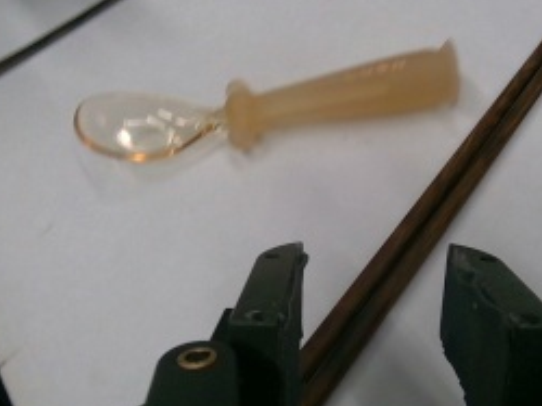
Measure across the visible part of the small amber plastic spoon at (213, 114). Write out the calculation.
True size ≈ 12.9 cm
Edge pixels: (79, 135), (459, 78)
Size in the image = √((459 − 79)² + (135 − 78)²) = 384 px
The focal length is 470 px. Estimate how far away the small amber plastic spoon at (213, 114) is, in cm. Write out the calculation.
Depth = focal length × true size ÷ size in the image = 470 × 12.9 ÷ 384 = 15.8 cm
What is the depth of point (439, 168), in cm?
15.3
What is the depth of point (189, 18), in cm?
20.2
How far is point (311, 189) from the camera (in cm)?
15.6
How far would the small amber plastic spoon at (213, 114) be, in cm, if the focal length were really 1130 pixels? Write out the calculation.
Depth = focal length × true size ÷ size in the image = 1130 × 12.9 ÷ 384 = 38.0 cm
